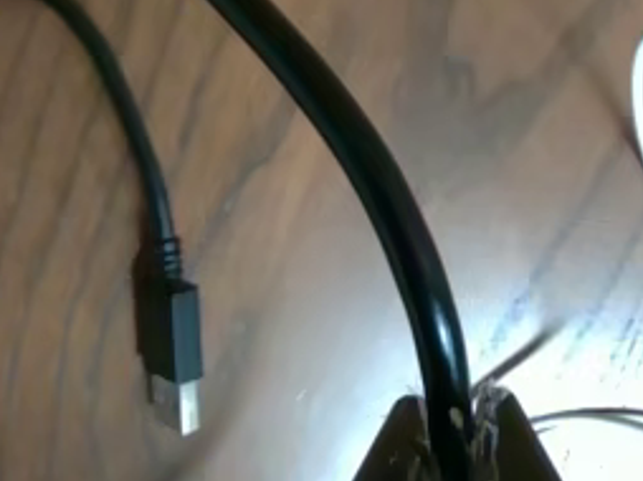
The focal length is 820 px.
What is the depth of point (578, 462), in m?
0.225
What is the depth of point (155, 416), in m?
0.190
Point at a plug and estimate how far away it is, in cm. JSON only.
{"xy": [163, 292], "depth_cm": 18.1}
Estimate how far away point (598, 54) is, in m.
0.209
